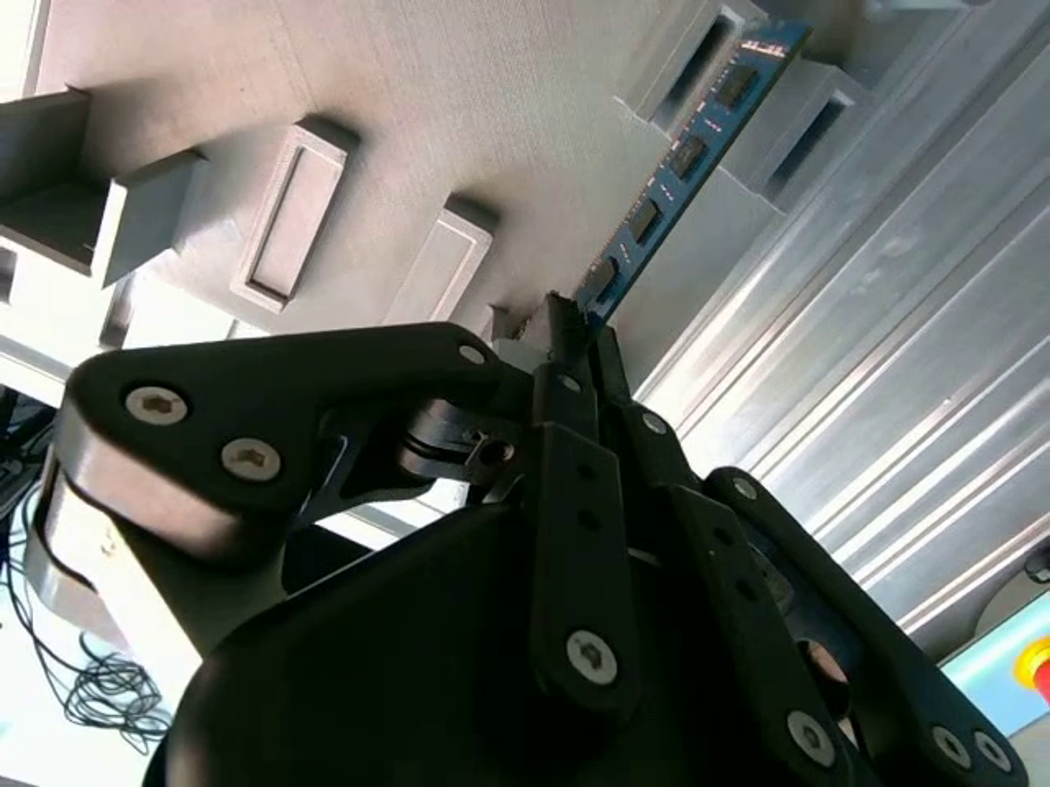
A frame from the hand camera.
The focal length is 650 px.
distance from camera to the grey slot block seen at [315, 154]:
7.3 in
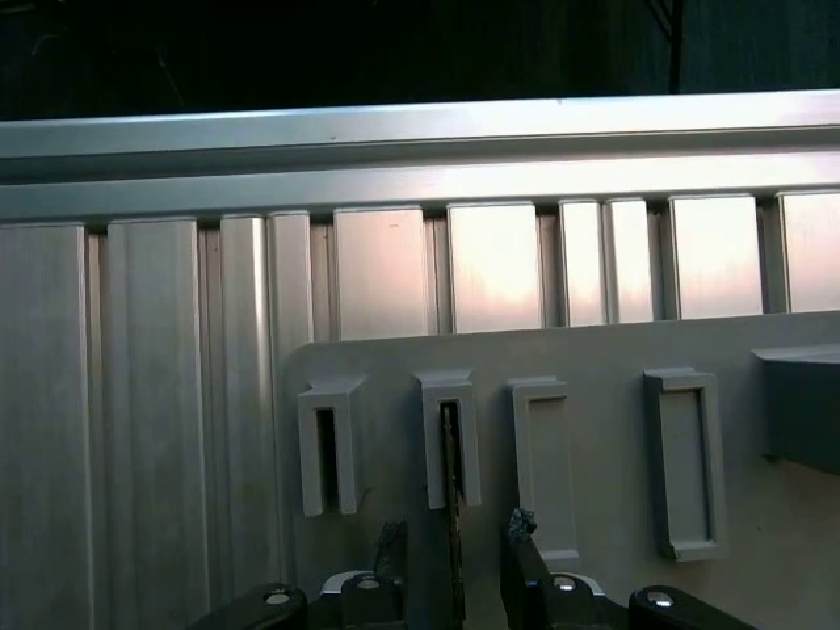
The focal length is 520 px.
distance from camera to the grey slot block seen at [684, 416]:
6.5 in
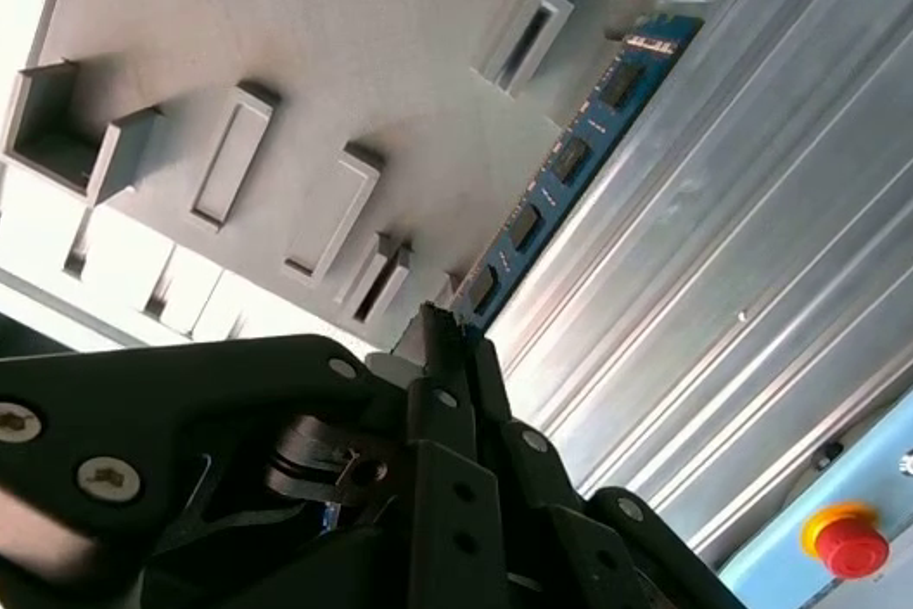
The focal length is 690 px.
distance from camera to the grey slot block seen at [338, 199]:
11.0 in
